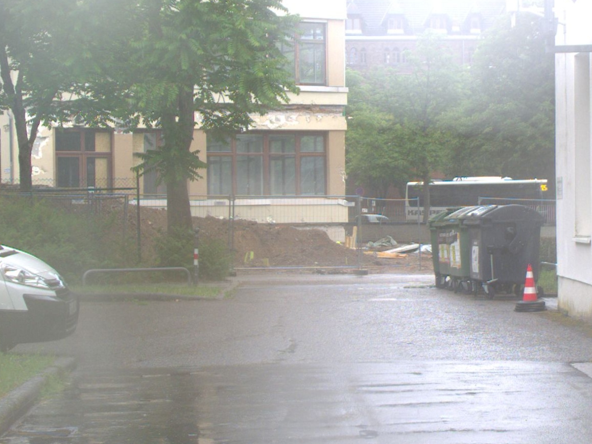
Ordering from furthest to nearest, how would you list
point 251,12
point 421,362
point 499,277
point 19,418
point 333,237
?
point 333,237
point 251,12
point 499,277
point 421,362
point 19,418

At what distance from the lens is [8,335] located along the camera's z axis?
1709 centimetres

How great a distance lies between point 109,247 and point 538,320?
45.1ft

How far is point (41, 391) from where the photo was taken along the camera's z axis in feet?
46.1

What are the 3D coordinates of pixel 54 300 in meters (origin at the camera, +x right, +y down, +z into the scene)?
(-2.37, 0.77, 17.20)

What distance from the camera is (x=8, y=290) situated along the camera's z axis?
1709 cm

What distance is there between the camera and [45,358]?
16.3 metres

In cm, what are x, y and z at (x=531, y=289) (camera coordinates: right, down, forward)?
(374, 106, 2771)

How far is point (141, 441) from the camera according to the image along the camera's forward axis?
480 inches

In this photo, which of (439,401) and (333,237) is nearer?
(439,401)

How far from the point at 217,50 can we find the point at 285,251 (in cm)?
2146

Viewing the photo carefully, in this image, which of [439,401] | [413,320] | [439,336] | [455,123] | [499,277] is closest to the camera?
[439,401]

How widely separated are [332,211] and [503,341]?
47.6 metres

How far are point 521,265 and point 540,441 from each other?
602 inches

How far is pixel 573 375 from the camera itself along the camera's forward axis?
15.5 metres

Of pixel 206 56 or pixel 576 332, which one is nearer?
pixel 576 332

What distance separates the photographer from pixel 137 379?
16.1 meters

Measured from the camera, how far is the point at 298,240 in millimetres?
53969

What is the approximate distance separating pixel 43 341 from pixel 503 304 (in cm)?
1029

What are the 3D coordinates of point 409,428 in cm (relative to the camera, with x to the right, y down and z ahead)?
(80, 145, 1229)

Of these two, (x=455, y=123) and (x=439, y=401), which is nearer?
(x=439, y=401)

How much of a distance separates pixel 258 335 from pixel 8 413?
25.6 feet

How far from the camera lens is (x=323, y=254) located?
176 ft
